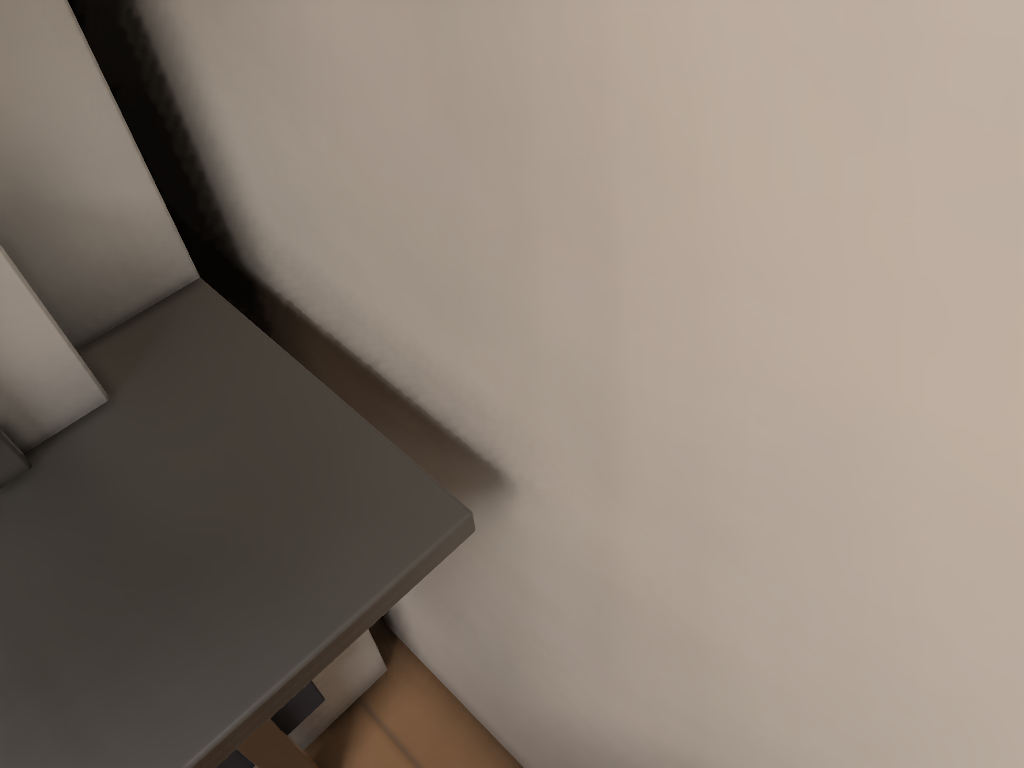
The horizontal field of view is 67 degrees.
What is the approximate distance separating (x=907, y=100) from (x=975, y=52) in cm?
1.2

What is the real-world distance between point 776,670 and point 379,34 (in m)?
0.24

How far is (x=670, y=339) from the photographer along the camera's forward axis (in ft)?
0.65

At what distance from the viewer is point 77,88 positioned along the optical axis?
11.99 inches

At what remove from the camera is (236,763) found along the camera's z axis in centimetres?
60.6

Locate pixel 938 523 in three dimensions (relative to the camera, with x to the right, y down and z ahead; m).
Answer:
(0.093, 0.030, 0.170)

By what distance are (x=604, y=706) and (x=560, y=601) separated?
0.311 ft

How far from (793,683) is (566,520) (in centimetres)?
10.2

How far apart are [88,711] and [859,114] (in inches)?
11.08

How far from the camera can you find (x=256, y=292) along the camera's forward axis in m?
0.45

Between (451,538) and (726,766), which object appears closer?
(451,538)

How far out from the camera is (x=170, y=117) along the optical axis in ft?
1.23

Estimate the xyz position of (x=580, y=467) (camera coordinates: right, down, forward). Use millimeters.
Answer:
(25, 30, 280)

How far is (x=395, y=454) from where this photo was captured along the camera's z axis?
1.042 ft

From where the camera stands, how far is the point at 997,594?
6.67 inches

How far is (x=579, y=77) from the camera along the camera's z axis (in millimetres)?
168

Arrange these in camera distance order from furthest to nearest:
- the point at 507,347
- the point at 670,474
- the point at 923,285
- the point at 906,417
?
the point at 507,347 → the point at 670,474 → the point at 906,417 → the point at 923,285

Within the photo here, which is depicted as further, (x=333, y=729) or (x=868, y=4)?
(x=333, y=729)

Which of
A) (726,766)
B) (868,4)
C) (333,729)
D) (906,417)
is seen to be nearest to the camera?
(868,4)

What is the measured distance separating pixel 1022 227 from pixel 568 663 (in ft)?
1.21

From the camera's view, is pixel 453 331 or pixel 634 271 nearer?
pixel 634 271

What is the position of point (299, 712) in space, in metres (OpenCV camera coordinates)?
(-0.175, 0.270, 0.639)

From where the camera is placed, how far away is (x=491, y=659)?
576mm
